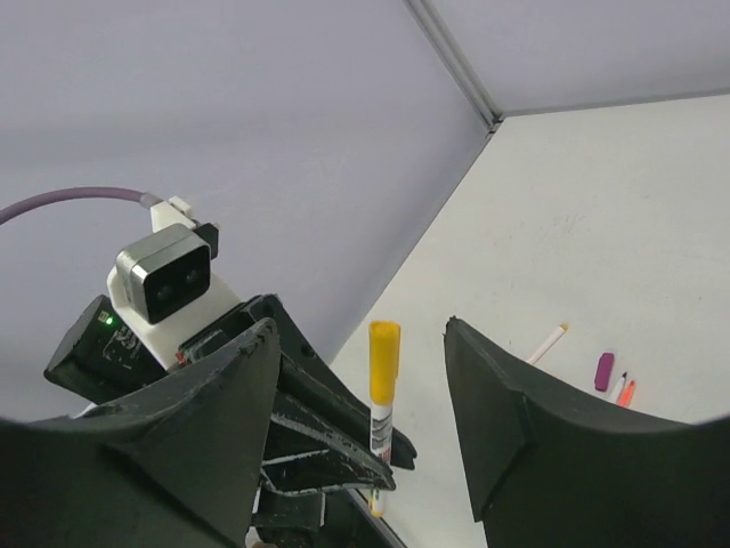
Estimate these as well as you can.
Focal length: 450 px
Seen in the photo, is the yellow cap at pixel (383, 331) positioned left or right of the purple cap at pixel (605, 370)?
Left
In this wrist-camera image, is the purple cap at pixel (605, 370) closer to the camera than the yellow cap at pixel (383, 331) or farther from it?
Farther
